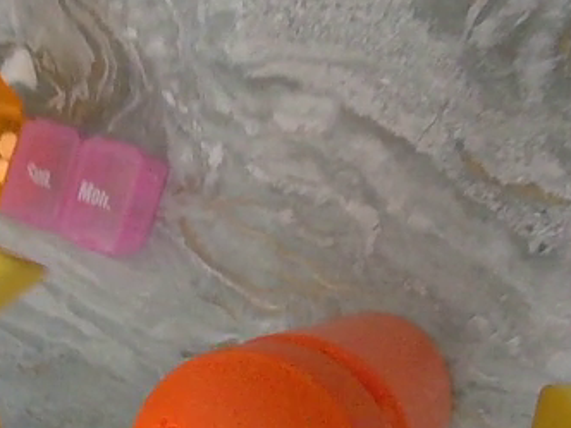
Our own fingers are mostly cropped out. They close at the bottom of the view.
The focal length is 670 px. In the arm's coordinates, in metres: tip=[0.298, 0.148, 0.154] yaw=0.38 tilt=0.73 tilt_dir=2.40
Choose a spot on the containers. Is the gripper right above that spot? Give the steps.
Containers: at (59, 174)
Spot straight below the gripper: (317, 400)
Error right in the image ≈ -0.124 m
Error up in the image ≈ 0.066 m
Image right, in the arm's axes = (cos(yaw), sin(yaw)) = (cos(0.38), sin(0.38)) = (0.929, 0.371)
Image up, in the arm's axes = (-sin(yaw), cos(yaw)) = (-0.371, 0.929)
Move = error right × image right + error up × image up = -0.124 × (0.929, 0.371) + 0.066 × (-0.371, 0.929) = (-0.140, 0.015) m
Goal = tip + move = (0.298, 0.148) + (-0.140, 0.015) = (0.158, 0.163) m
Distance to move = √((-0.140)² + 0.015²) = 0.141 m
Lined up (within 0.02 m)? 0.141 ≥ 0.02, so no
